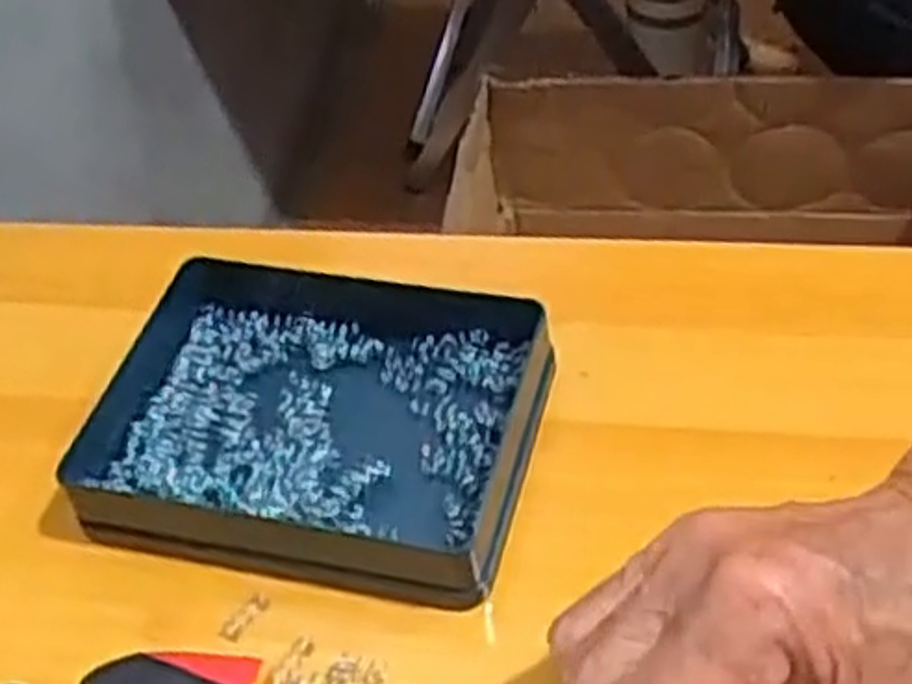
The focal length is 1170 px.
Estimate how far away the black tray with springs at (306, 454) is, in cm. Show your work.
Edge pixels: (107, 384), (527, 470)
Physical size ≈ 15.3 cm
Size in the image = sqrt((527 - 107)^2 + (470 - 384)^2) = 429 px
Distance from the camera = focal length * physical size / size in the image = 1170 * 15.3 / 429 = 41.7 cm
